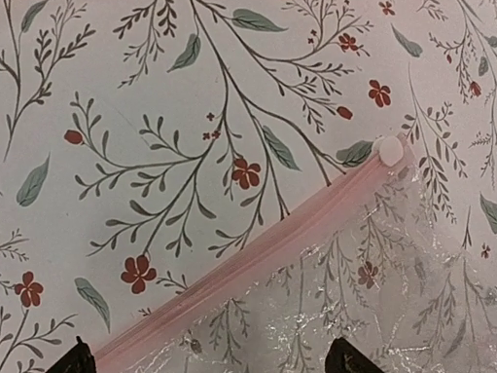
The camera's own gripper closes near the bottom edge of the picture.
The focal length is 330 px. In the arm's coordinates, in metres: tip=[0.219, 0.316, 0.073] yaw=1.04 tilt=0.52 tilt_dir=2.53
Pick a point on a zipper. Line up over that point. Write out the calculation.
Zipper: at (324, 213)
Going straight down, the gripper lands at: (203, 305)
Error right in the picture ≈ 0.064 m
Error up in the picture ≈ 0.043 m
Picture right, in the arm's axes = (cos(yaw), sin(yaw)) = (cos(1.04), sin(1.04)) = (0.506, 0.862)
Picture up, in the arm's axes = (-sin(yaw), cos(yaw)) = (-0.862, 0.506)
Move = error right × picture right + error up × picture up = 0.064 × (0.506, 0.862) + 0.043 × (-0.862, 0.506) = (-0.005, 0.077) m
Goal = tip + move = (0.219, 0.316) + (-0.005, 0.077) = (0.214, 0.393) m
Length of the move = √((-0.005)² + 0.077²) = 0.077 m
Lined up to begin with (within 0.02 m)? 0.077 ≥ 0.02, so no
